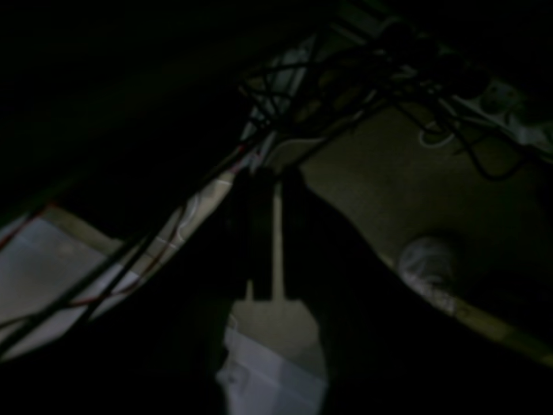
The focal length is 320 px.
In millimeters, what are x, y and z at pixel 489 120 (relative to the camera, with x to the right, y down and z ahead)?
(365, -149, 543)

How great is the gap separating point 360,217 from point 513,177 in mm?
299

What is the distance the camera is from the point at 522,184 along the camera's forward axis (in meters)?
0.590

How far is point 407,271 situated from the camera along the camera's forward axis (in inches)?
28.35

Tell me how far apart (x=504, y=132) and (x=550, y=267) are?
0.321m

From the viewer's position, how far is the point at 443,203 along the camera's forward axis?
25.94 inches

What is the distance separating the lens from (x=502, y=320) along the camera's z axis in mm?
734

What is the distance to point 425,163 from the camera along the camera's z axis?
630 mm

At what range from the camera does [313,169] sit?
28.08 inches

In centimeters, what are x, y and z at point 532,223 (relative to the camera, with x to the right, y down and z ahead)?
(50.2, 3.1, 62.0)

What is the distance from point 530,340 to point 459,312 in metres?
0.162

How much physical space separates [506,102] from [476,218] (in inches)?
10.25

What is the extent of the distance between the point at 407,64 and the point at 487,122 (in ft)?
0.595

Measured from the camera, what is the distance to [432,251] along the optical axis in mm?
684

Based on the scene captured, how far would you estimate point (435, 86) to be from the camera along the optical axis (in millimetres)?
513

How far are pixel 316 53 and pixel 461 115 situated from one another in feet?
0.909

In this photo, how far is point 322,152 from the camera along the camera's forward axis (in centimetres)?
68.5

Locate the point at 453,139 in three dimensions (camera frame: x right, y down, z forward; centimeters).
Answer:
(33.0, -12.7, 59.0)
